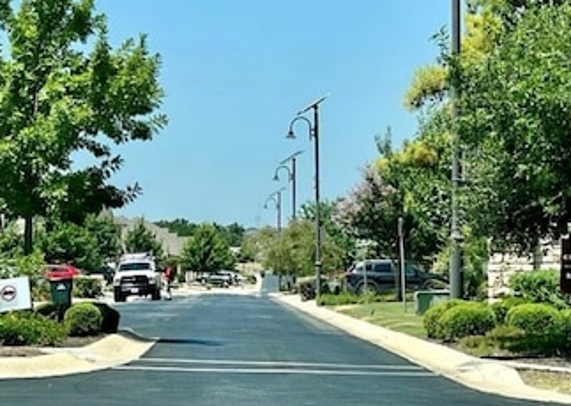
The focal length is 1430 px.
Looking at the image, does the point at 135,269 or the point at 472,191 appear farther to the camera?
the point at 135,269

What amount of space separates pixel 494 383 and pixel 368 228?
36.0 meters

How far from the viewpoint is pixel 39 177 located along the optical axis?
27.0 m

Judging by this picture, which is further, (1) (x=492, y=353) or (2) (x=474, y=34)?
(2) (x=474, y=34)

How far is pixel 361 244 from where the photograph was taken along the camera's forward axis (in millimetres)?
61775

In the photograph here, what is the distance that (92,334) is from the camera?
27.6 m

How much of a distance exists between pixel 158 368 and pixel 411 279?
131 ft

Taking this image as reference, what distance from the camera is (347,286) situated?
64088 millimetres

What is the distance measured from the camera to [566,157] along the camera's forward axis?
71.1ft

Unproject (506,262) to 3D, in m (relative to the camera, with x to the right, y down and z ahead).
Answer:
(6.12, 1.63, 40.02)

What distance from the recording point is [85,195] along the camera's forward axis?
27654mm

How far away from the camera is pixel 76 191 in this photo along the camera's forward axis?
27410 millimetres

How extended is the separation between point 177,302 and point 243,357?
3467cm

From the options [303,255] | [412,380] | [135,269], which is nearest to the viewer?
[412,380]

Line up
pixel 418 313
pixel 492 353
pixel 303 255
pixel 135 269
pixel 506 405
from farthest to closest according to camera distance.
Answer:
pixel 303 255 → pixel 135 269 → pixel 418 313 → pixel 492 353 → pixel 506 405

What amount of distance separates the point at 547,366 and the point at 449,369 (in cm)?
161

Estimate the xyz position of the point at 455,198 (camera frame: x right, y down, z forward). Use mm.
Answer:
(3096, -86, 26239)

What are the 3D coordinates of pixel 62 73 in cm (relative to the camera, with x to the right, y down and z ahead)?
(-427, -249, 2713)

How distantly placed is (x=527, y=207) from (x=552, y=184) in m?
2.63

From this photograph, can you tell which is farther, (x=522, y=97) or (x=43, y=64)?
(x=43, y=64)

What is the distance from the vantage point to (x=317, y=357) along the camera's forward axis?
81.0 ft

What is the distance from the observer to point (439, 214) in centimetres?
3836

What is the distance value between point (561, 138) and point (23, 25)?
11.2m
